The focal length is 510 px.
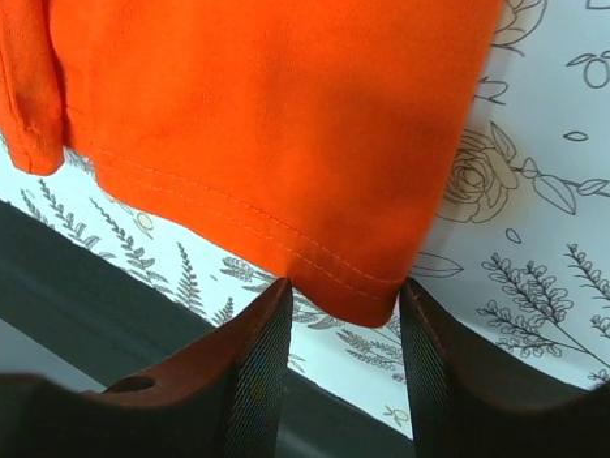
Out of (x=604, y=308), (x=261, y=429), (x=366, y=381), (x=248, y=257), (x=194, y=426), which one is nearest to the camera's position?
(x=194, y=426)

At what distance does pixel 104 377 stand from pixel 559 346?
26.4 centimetres

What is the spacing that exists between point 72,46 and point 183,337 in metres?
0.132

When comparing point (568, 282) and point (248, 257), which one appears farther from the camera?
point (248, 257)

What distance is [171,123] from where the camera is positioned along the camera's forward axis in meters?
0.148

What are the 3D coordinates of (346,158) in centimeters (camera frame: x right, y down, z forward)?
(1.0, -1.7, 12.6)

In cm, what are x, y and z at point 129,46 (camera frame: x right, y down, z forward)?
(-4.7, -4.9, 14.1)

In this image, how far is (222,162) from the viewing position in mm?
149

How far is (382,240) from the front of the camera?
5.26 inches

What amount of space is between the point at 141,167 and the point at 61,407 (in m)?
0.132

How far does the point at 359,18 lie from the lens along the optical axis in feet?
0.348

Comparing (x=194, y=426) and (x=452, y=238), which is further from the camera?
(x=452, y=238)

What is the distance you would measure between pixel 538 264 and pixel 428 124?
0.046 m

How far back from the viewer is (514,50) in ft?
0.323

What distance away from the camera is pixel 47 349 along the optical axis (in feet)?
1.095

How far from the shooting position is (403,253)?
5.24 inches

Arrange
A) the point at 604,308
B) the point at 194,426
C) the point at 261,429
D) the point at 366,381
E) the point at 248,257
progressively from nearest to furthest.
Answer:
the point at 194,426
the point at 261,429
the point at 604,308
the point at 248,257
the point at 366,381

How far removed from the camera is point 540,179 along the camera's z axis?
0.110m

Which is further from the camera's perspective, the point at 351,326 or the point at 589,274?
the point at 351,326

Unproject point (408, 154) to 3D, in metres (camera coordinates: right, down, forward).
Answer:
(0.024, -0.017, 0.117)

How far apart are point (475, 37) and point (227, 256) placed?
0.116m

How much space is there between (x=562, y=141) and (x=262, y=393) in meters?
0.080

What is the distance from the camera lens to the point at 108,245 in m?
0.223
